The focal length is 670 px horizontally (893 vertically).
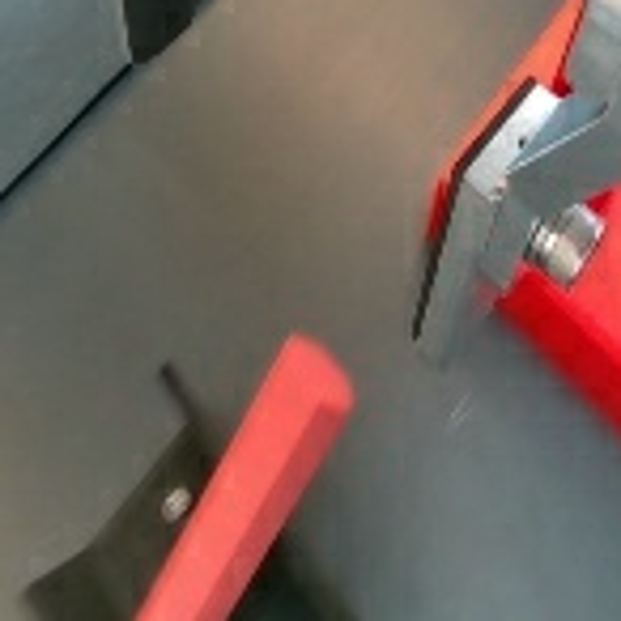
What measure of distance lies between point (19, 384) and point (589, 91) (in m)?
0.35

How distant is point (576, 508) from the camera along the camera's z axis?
1.143ft

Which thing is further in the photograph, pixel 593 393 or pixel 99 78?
pixel 99 78

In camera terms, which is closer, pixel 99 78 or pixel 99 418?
pixel 99 418

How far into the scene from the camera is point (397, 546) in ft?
1.13

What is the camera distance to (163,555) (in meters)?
0.34

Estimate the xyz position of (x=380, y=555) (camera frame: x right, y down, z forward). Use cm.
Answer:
(3.5, 9.3, 34.4)

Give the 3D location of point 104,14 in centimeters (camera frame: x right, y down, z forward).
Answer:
(-13.2, -14.3, 41.2)

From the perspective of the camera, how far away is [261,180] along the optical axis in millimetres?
405

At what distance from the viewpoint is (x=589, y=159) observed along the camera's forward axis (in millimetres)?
100

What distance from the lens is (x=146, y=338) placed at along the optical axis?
379mm

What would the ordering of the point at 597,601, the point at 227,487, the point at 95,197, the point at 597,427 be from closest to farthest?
the point at 227,487
the point at 597,601
the point at 597,427
the point at 95,197

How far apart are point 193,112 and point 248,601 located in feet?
0.75

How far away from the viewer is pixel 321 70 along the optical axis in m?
0.43

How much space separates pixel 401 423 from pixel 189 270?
0.14 meters

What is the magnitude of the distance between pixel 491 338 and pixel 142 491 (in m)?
0.20

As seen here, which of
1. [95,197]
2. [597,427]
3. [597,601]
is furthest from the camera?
[95,197]

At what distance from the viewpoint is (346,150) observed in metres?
0.41

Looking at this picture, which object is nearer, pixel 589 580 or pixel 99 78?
pixel 589 580

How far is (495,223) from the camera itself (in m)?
0.11

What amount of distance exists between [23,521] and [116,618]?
71 mm

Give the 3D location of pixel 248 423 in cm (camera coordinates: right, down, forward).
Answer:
(-2.5, 3.3, 26.3)

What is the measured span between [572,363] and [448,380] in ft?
0.20
